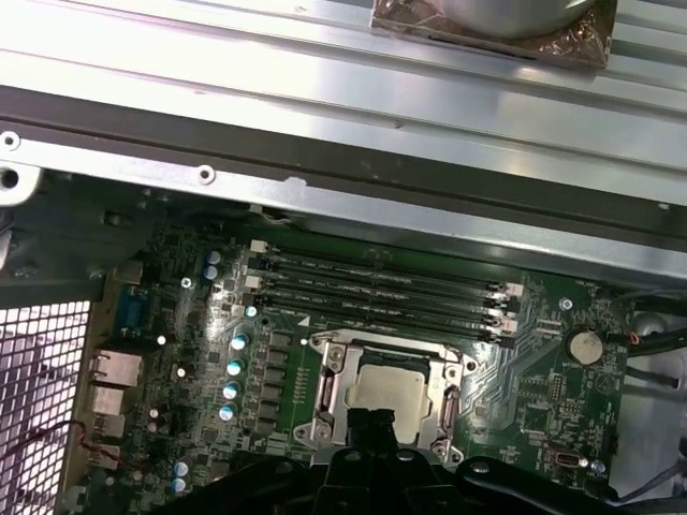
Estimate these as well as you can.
| point-to-point distance the small capacitors at (234, 366)–the spot at pixel (498, 283) | 0.162 m. |
| the spot at pixel (88, 43) distance to camera | 0.279 m. |
| lens-to-small capacitors at (234, 366) distance | 0.244 m. |
| the spot at pixel (472, 70) depth from viewpoint | 0.286 m. |
